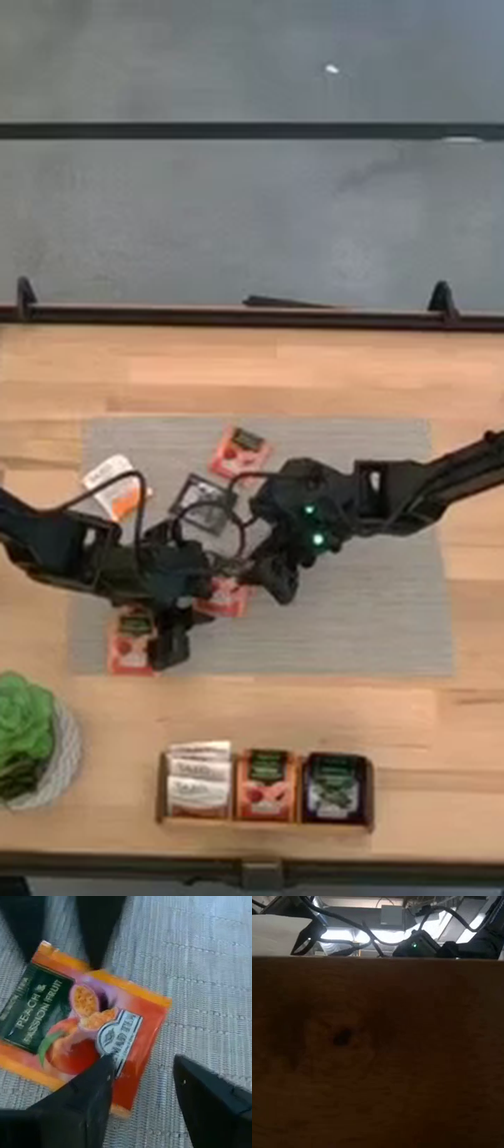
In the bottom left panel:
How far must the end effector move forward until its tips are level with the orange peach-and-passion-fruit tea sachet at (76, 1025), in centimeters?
1.8 centimeters
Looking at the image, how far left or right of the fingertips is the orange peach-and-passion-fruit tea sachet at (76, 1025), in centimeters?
left: 3.3 centimeters
